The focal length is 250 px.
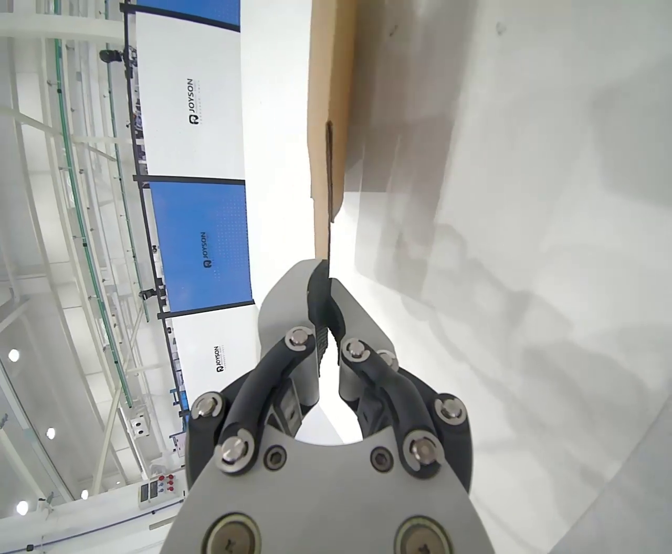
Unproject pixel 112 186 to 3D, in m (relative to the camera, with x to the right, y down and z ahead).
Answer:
(-3.669, -1.655, 4.078)

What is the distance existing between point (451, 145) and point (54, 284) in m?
6.391

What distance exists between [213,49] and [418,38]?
3.087 metres

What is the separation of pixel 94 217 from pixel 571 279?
5.885 m

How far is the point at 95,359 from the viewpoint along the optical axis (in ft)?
15.152

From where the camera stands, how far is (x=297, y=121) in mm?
272

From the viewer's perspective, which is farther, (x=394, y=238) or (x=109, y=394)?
(x=109, y=394)

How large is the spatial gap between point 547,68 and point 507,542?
0.229 metres

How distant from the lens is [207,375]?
308.6cm

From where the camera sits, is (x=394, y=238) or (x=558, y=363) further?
(x=394, y=238)

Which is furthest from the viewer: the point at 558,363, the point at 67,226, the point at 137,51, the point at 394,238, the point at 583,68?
the point at 67,226

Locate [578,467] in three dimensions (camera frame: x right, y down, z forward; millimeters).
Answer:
(106, 78, 94)

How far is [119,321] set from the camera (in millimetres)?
4665

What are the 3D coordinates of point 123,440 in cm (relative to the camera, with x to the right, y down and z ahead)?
(-380.2, 293.3, 438.5)

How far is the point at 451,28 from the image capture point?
4.53 inches

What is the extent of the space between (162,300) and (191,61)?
234.1cm

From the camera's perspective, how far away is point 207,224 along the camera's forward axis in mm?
2592

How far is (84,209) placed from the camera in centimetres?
402.7

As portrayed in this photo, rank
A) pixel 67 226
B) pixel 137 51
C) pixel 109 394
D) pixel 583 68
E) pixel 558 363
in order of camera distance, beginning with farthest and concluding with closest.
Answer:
pixel 109 394 > pixel 67 226 > pixel 137 51 > pixel 558 363 > pixel 583 68

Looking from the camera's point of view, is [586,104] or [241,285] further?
[241,285]

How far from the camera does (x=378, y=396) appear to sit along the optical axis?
7.8cm

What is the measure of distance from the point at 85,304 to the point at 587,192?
20.199ft

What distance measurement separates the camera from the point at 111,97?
3652 mm
